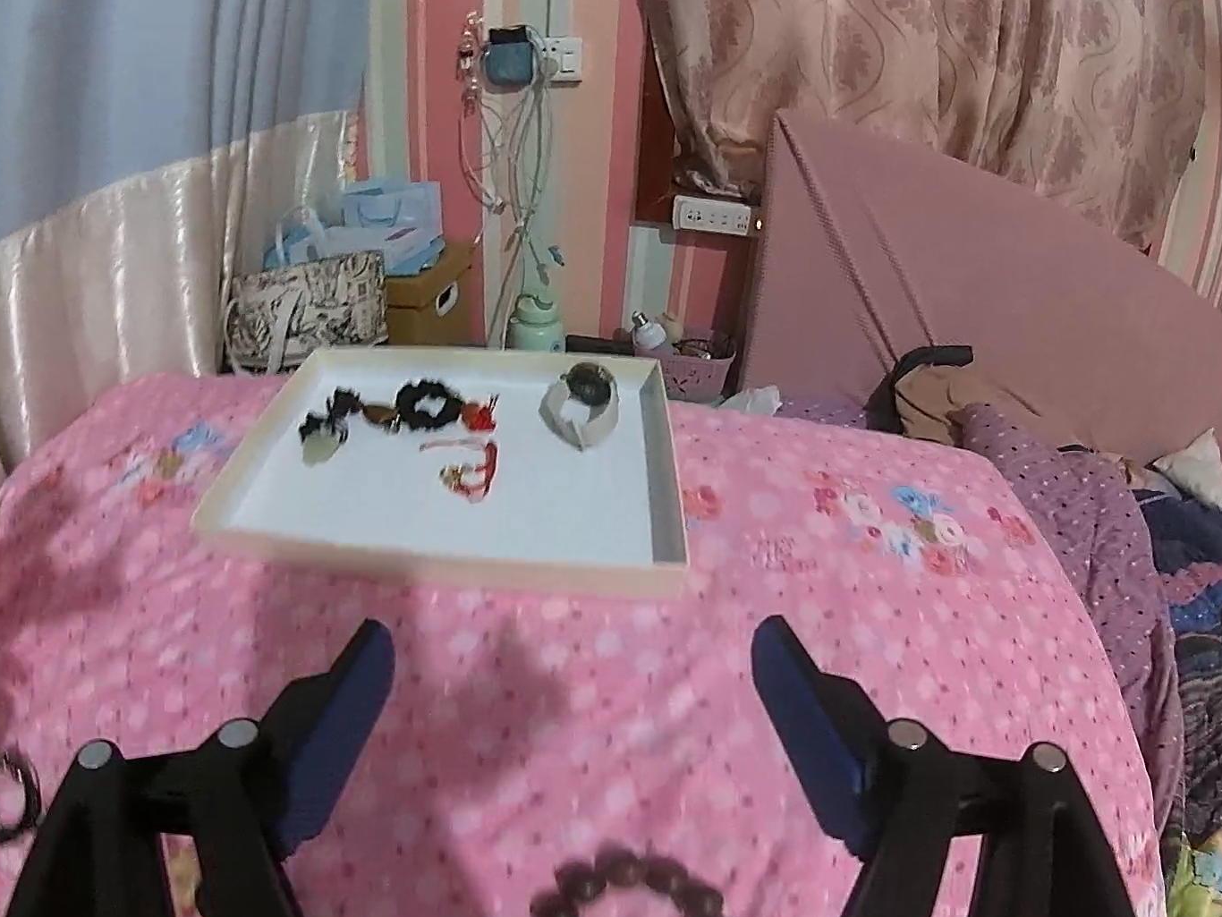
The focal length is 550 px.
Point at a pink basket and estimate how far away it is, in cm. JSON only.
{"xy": [694, 378], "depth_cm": 102.2}
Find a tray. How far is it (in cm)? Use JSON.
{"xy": [565, 520], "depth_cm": 37.8}
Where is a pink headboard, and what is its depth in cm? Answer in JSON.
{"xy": [893, 245], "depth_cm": 81.2}
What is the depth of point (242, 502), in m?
0.370
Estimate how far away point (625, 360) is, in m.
0.484
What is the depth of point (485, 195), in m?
0.970
